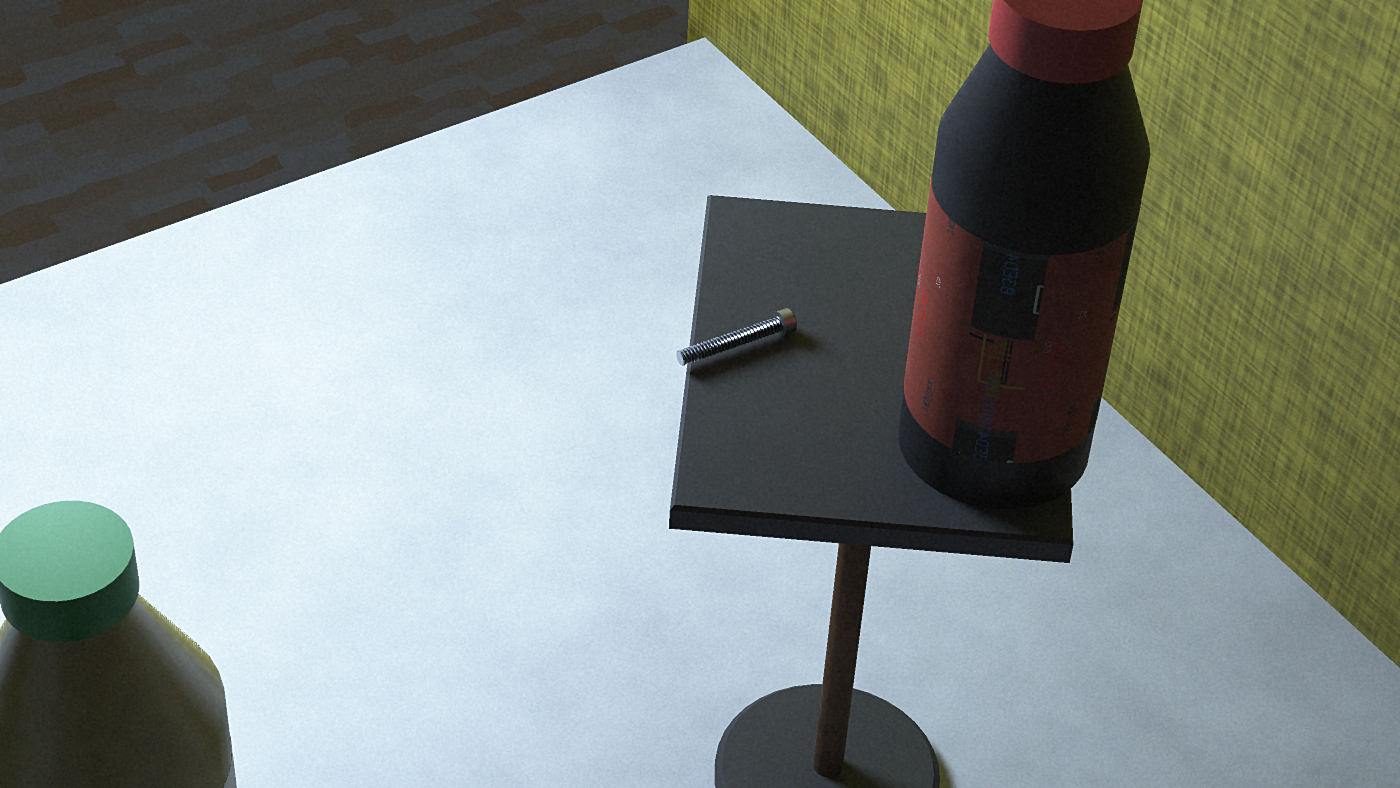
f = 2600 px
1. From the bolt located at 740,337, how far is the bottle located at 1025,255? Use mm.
Around 104 millimetres.
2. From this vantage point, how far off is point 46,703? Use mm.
Around 567 millimetres.
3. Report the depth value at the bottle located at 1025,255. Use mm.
Around 546 millimetres.
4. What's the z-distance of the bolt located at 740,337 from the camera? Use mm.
Around 630 millimetres.
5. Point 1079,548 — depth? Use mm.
Around 821 millimetres.
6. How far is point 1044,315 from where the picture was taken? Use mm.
Around 557 millimetres.
